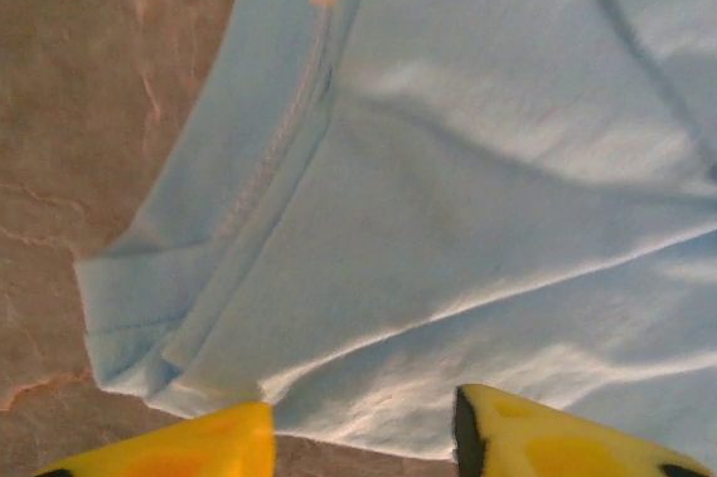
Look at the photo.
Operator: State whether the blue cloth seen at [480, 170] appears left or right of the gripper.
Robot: Right
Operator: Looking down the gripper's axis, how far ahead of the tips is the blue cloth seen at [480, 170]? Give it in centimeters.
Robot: Approx. 3.2 centimeters
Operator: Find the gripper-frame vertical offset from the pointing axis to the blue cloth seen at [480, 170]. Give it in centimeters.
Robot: Up: 3.7 centimeters
